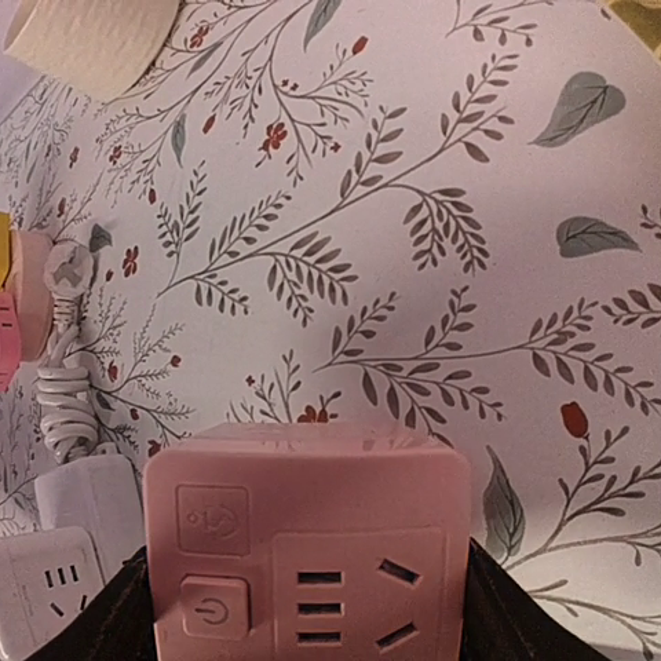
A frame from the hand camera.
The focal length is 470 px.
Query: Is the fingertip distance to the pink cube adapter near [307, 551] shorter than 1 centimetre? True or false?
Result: False
